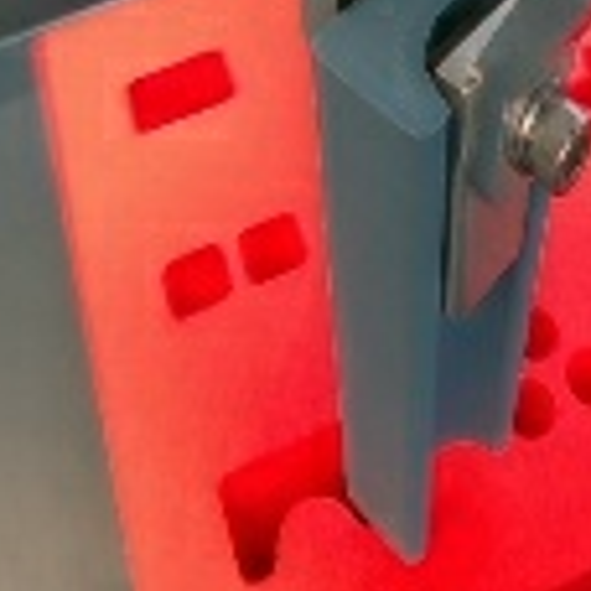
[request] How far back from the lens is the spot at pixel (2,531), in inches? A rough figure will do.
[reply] 11 inches
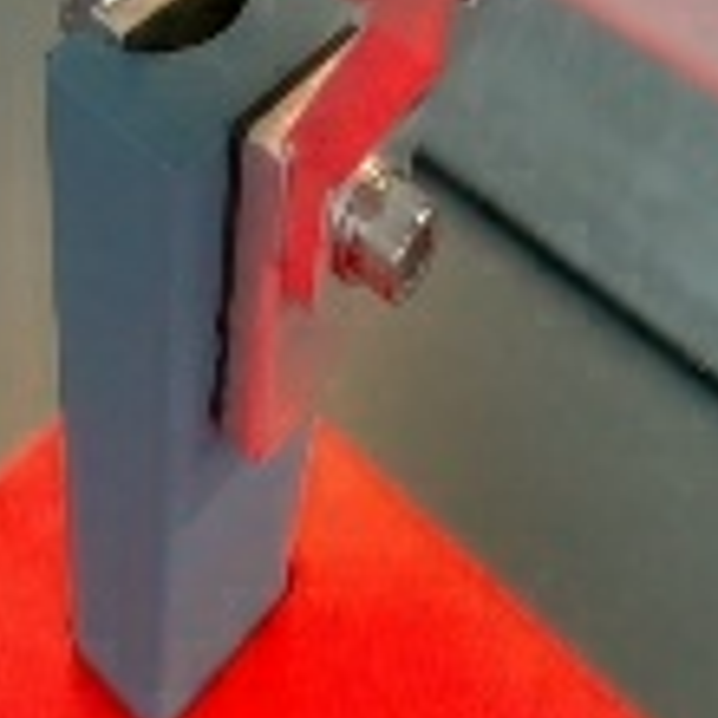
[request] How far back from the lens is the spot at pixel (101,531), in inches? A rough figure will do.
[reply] 6 inches
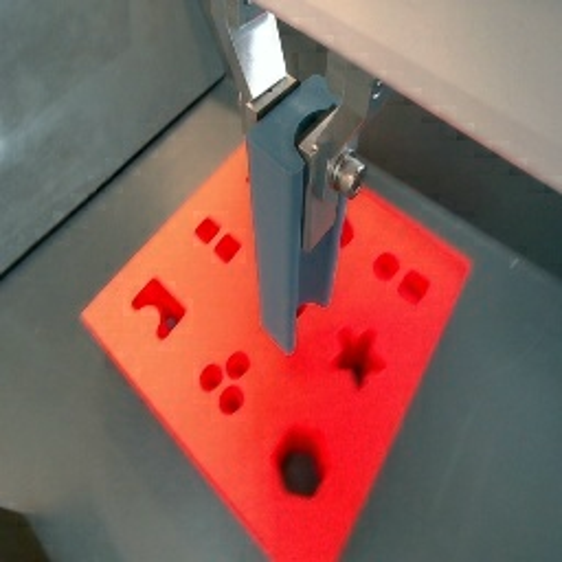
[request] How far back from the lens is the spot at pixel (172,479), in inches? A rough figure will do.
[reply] 10 inches
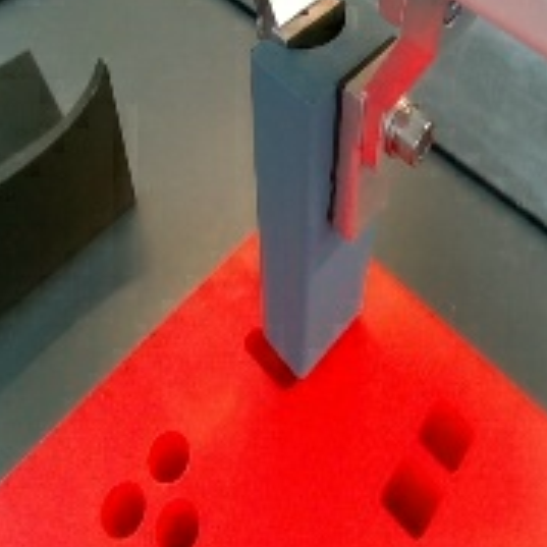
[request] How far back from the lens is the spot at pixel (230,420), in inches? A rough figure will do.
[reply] 7 inches
